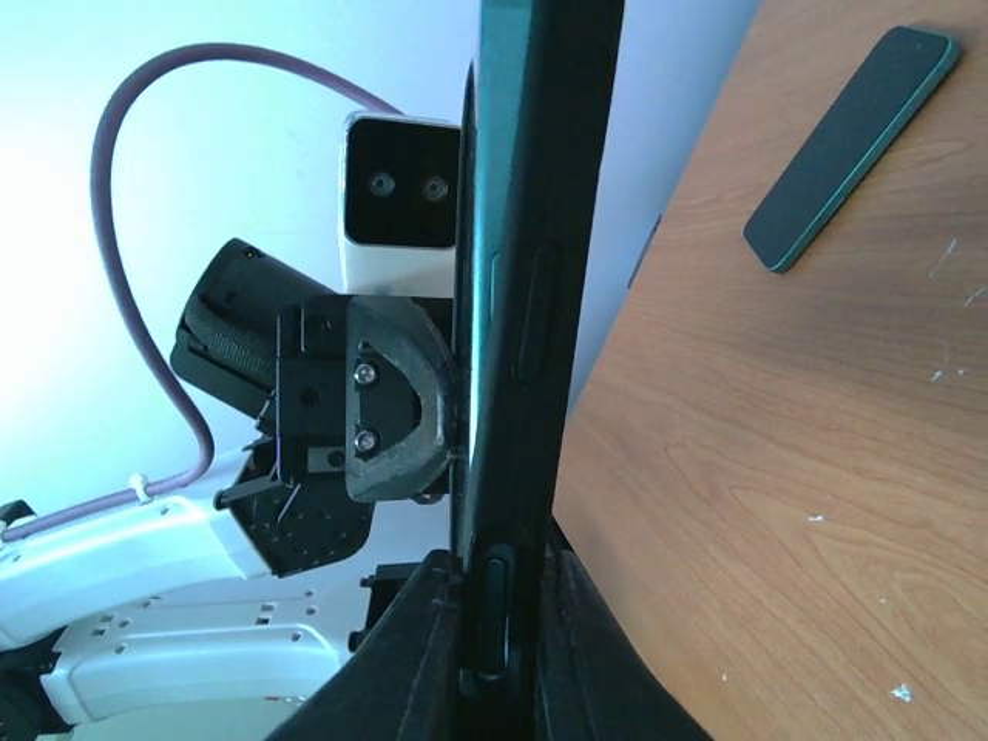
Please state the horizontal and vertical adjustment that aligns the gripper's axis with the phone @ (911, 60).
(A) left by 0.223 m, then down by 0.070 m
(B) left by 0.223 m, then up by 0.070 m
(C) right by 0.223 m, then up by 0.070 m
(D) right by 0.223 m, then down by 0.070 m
C
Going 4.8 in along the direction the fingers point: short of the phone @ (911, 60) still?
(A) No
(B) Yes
B
